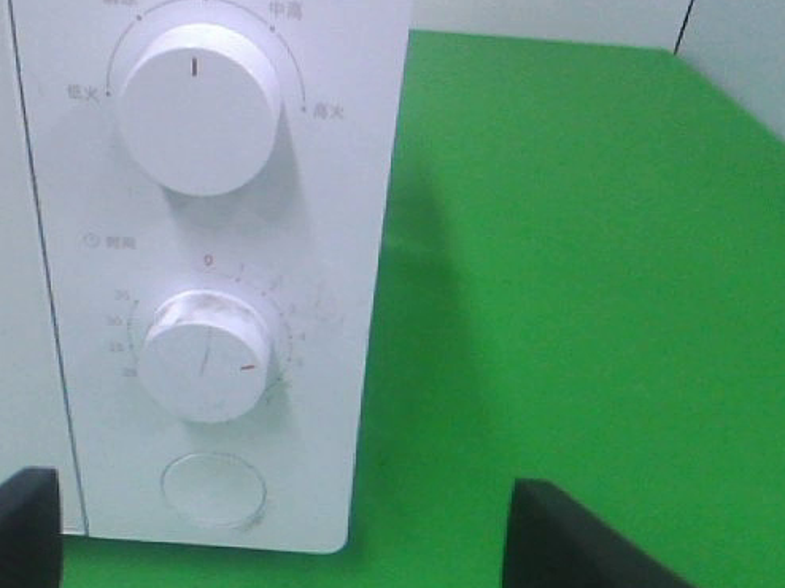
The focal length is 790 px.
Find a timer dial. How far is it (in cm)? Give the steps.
Position in the image: (201, 359)
Endpoints: (141, 349), (269, 365)
Span in the image = sqrt((269 - 141)^2 + (365 - 349)^2) = 129 px
Real span ≈ 3.5 cm
Depth = focal length * real span / span in the image = 790 * 3.5 / 129 = 21.4 cm
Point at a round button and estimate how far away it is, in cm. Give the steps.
Position in the image: (215, 488)
Endpoints: (161, 485), (265, 495)
Span in the image = sqrt((265 - 161)^2 + (495 - 485)^2) = 104 px
Real span ≈ 3.5 cm
Depth = focal length * real span / span in the image = 790 * 3.5 / 104 = 26.6 cm
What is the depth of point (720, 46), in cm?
82.3
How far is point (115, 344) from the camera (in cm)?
23.6
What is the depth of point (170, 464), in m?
0.260
